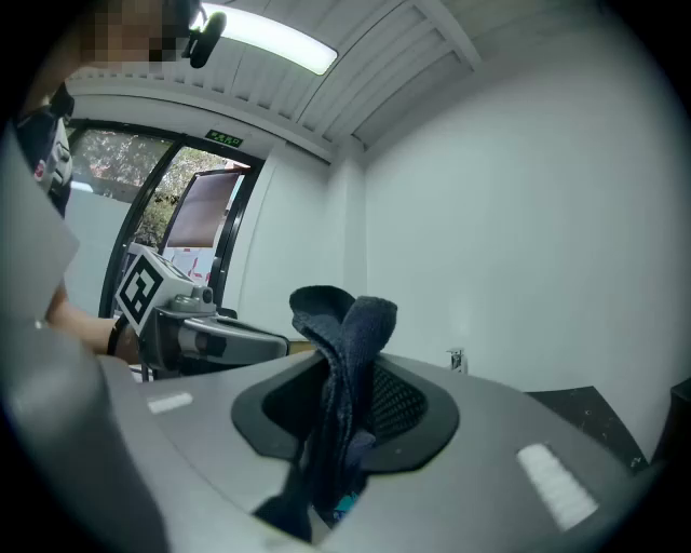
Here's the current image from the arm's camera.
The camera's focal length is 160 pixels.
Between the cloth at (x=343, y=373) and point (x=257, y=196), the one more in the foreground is the cloth at (x=343, y=373).
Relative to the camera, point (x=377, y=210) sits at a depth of 114.1 centimeters.
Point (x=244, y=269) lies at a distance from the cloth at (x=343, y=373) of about 105.0 centimeters.
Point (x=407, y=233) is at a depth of 88.6 centimeters.
